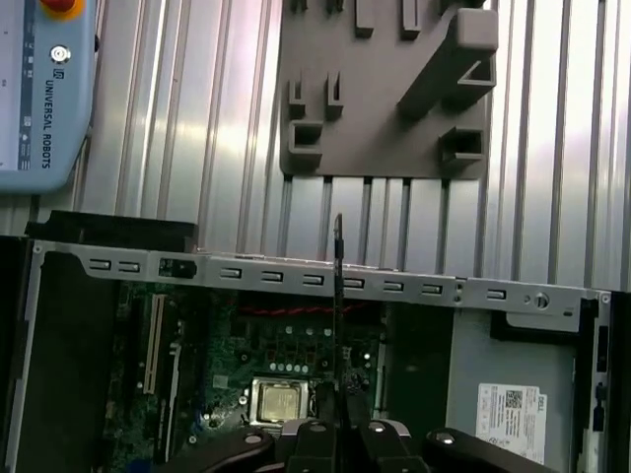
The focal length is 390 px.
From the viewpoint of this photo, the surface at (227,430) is 0.35 m away.
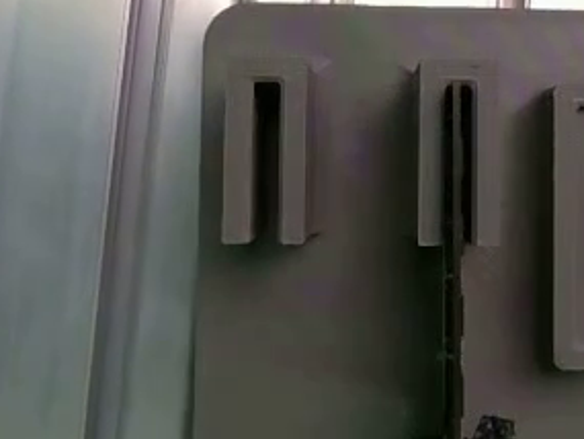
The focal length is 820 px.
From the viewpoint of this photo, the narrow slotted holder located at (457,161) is 0.15 m away.
